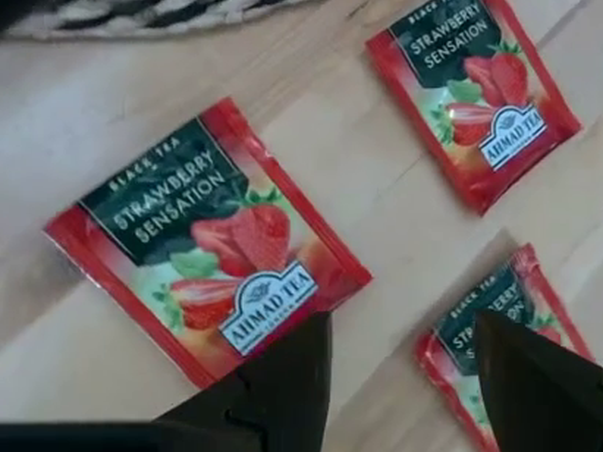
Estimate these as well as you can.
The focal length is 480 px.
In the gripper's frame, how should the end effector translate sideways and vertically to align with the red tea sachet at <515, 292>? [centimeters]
5.0 to the right / 2.4 down

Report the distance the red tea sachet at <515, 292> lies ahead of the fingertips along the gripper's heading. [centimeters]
7.4

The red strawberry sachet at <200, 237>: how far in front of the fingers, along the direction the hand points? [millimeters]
41

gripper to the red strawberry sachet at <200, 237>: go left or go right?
left

